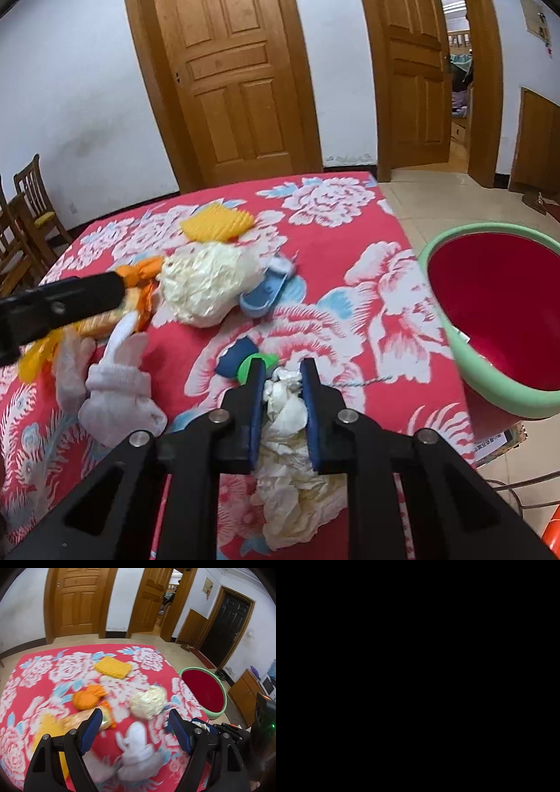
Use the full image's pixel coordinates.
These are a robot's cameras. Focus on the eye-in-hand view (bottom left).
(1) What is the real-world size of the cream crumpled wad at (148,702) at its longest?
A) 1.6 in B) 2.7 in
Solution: B) 2.7 in
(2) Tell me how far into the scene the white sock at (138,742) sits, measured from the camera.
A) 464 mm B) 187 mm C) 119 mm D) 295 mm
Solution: C) 119 mm
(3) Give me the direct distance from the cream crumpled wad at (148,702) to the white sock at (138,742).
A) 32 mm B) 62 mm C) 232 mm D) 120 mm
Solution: B) 62 mm
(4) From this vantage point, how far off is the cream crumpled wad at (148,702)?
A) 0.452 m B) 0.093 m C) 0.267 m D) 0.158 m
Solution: D) 0.158 m
